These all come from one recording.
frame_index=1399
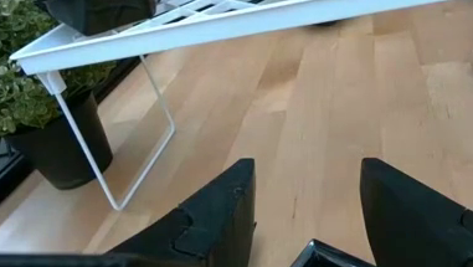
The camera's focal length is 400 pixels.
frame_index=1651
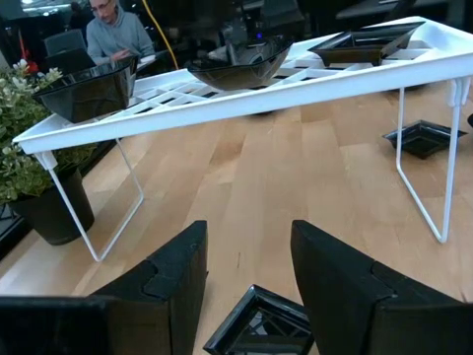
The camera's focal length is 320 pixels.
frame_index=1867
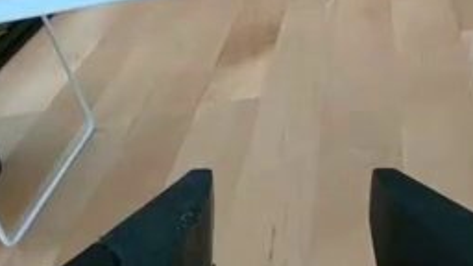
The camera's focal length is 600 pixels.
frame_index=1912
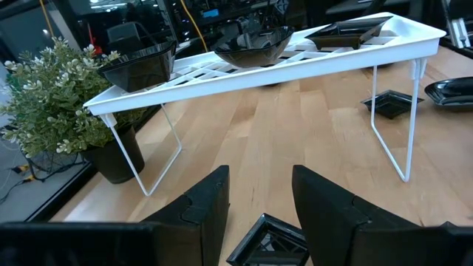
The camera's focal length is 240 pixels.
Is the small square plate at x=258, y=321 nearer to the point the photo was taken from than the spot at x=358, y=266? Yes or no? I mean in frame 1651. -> no
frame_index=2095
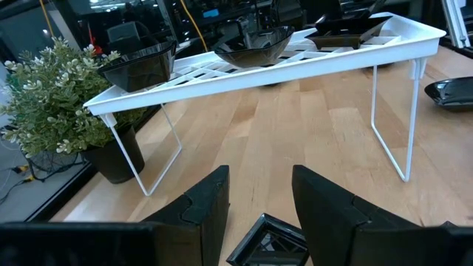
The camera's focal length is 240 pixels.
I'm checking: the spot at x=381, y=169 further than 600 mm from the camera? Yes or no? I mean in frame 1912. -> no
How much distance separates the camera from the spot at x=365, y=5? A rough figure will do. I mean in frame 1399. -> 198 mm
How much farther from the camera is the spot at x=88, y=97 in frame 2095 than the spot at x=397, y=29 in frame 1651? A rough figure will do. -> 51 mm
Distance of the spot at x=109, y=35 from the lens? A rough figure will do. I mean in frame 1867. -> 598 mm
